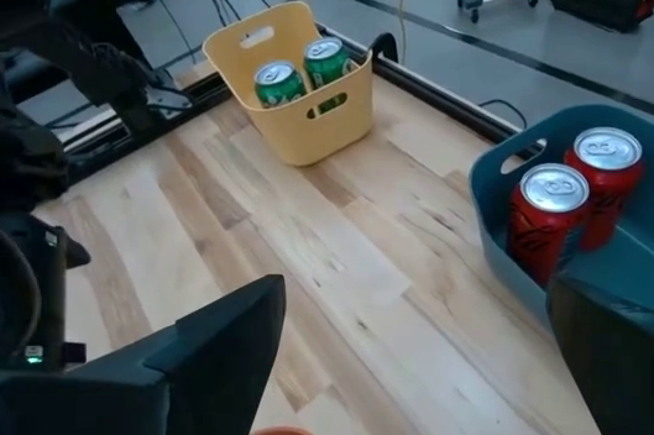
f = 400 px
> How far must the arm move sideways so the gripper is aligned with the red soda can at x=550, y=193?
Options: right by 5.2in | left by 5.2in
right by 5.2in
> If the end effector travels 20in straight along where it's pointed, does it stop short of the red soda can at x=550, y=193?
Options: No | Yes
No
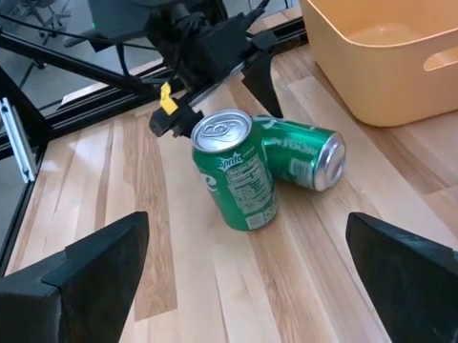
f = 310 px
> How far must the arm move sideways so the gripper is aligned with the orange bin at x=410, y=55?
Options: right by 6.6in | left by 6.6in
right by 6.6in
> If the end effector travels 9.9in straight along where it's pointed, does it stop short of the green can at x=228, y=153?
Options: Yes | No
No
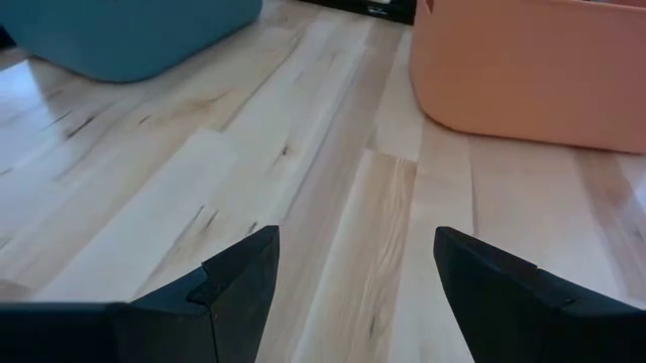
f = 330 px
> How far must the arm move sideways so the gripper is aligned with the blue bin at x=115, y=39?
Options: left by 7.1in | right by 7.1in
left by 7.1in
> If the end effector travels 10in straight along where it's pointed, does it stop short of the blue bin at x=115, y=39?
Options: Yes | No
No
